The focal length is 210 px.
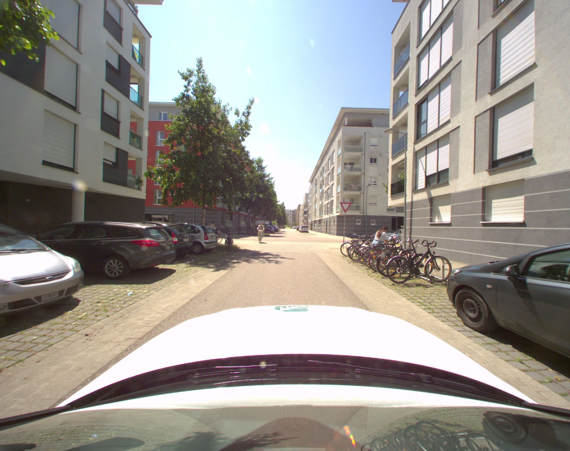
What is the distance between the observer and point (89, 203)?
1261 cm

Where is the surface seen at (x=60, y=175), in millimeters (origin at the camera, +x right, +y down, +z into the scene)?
(-10153, -2124, 9472)

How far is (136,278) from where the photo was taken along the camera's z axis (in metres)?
5.85

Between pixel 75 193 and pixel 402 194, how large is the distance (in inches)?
727

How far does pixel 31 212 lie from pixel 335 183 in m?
31.8

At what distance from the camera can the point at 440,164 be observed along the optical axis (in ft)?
34.8

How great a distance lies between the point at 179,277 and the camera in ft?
20.1

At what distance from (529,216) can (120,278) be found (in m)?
11.9

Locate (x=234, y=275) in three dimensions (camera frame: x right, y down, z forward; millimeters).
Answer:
(-1636, 1520, 6366)

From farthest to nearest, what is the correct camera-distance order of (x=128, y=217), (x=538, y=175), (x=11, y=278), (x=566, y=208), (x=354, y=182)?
(x=354, y=182) > (x=128, y=217) > (x=538, y=175) > (x=566, y=208) > (x=11, y=278)

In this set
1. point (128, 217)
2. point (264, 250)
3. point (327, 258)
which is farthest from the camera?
point (128, 217)

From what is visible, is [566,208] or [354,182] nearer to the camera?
[566,208]

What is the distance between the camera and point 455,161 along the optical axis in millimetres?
9433

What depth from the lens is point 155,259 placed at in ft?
19.5

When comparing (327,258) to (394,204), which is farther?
(394,204)

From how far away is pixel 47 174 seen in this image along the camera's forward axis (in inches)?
353

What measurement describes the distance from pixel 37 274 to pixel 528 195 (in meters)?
11.8

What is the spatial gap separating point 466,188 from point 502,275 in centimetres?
794

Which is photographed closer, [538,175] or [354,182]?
[538,175]

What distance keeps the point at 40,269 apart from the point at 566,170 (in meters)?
11.6

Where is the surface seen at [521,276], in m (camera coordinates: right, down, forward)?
(2.75, 0.61, 2.52)

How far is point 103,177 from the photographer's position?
12.3 meters

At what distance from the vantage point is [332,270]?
7.24 metres
